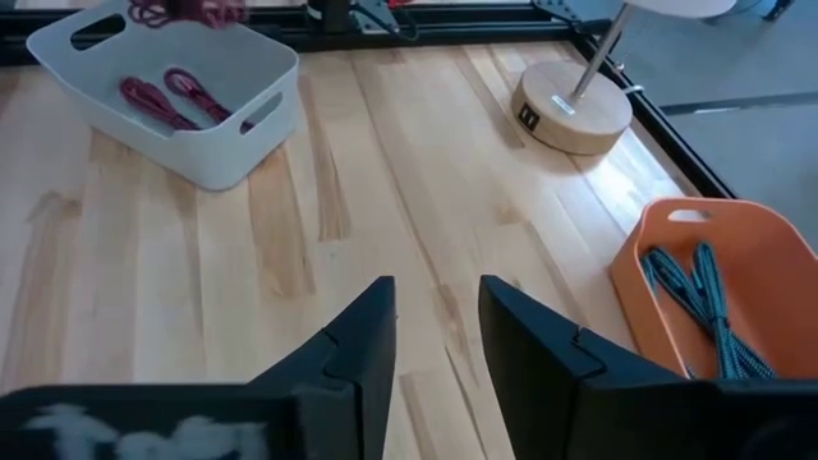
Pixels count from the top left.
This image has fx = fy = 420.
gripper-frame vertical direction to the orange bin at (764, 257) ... Down
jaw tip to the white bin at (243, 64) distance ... 0.405m
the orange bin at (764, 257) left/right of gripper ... Right
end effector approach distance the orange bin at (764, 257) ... 0.242m
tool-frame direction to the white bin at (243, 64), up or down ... Up
